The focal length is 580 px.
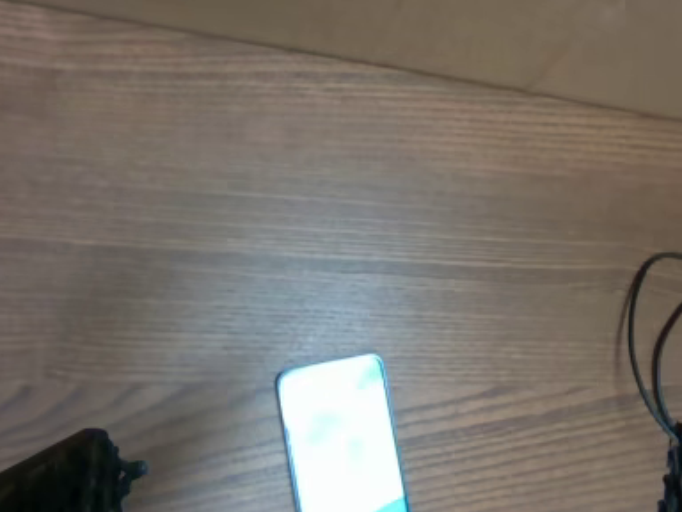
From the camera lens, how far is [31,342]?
37.8cm

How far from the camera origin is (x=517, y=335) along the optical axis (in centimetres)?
45.5

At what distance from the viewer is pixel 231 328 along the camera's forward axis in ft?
1.33

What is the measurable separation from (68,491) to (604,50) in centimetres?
47.2

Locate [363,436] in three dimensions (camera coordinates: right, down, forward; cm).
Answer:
(1.6, 12.5, 40.2)

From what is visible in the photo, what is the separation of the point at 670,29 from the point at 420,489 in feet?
1.27

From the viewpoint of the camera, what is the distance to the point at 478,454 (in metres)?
0.43

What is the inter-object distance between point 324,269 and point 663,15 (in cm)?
30.6

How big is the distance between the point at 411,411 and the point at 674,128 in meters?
0.38

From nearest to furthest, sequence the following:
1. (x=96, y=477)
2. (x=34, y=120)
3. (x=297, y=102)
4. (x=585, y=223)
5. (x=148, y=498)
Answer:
(x=96, y=477), (x=148, y=498), (x=34, y=120), (x=297, y=102), (x=585, y=223)

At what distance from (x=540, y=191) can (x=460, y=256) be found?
100mm

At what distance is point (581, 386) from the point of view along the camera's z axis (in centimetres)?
45.9

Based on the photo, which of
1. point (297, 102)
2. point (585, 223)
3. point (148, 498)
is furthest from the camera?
point (585, 223)

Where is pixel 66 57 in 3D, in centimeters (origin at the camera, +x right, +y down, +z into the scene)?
(-18.8, -13.7, 41.7)

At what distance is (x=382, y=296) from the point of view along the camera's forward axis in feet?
1.43

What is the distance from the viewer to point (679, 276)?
1.652 feet

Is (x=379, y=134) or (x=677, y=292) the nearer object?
(x=379, y=134)

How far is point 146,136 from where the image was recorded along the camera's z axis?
0.42 m

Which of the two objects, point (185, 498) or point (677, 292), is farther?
point (677, 292)

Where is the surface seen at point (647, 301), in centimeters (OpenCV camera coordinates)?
(27.4, 4.1, 49.0)

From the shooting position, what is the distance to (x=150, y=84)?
427 millimetres

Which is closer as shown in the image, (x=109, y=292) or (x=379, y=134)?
(x=109, y=292)

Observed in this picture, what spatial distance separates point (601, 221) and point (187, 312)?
13.93 inches
